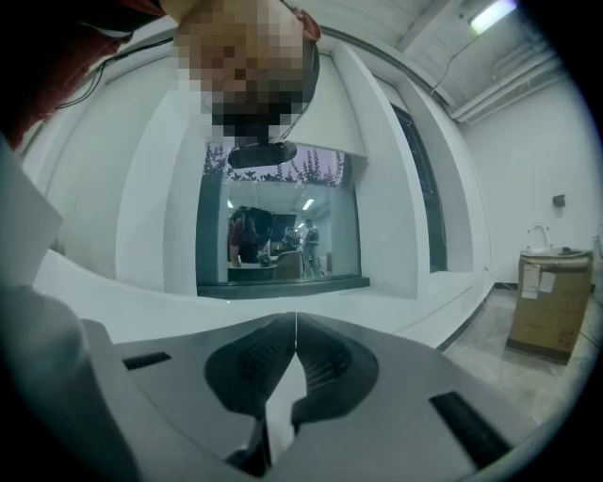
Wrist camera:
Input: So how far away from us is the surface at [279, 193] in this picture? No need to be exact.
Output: 0.88 m
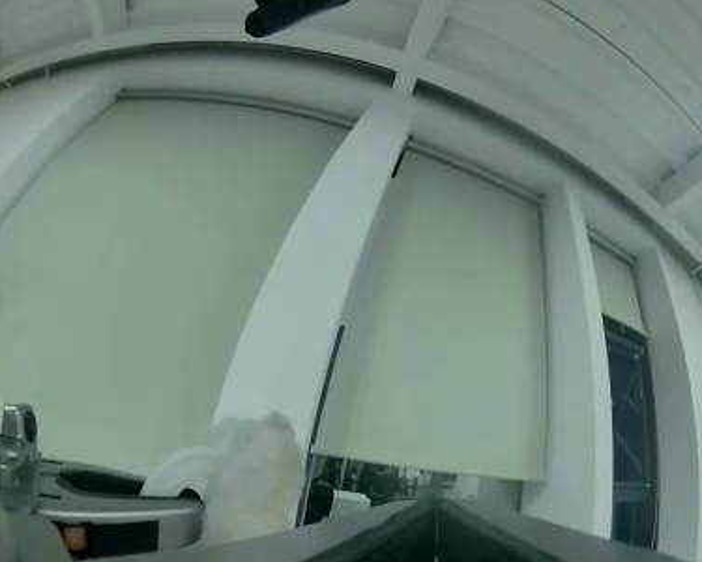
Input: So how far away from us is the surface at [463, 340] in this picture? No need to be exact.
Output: 0.90 m
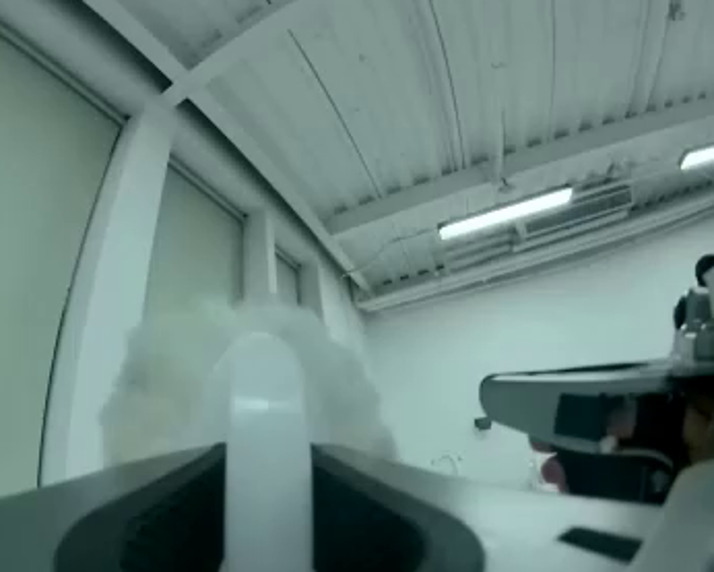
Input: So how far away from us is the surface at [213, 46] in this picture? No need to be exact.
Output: 1.22 m
